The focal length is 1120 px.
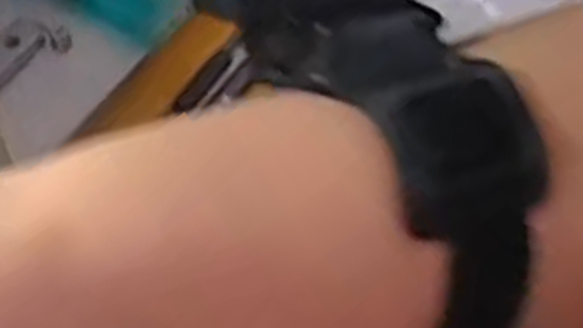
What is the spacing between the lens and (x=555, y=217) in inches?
9.66

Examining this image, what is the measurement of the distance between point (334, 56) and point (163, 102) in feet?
0.436

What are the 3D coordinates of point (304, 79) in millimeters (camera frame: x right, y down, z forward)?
(3, -19, 252)

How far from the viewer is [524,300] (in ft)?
0.814

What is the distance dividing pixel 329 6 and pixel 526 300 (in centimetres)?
7.7

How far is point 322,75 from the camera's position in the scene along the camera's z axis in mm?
250

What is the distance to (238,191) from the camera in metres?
0.217

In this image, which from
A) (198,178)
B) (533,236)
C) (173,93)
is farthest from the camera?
(173,93)

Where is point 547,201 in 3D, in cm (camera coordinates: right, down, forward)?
(5.4, 0.8, 24.5)

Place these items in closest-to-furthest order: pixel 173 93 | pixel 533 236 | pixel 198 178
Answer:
pixel 198 178
pixel 533 236
pixel 173 93

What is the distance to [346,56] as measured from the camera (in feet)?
0.820

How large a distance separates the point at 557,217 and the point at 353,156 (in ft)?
0.160

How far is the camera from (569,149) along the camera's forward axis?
24.8 cm

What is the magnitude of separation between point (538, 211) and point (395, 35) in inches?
1.96

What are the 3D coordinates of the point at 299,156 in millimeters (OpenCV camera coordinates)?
(1, -2, 224)

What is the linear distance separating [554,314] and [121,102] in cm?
17.6

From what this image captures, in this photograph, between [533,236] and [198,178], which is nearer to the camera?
[198,178]

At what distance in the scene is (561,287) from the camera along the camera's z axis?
247mm

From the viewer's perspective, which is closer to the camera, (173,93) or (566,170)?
(566,170)

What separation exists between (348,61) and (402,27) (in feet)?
0.053

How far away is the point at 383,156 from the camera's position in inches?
9.06

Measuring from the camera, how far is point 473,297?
0.243m
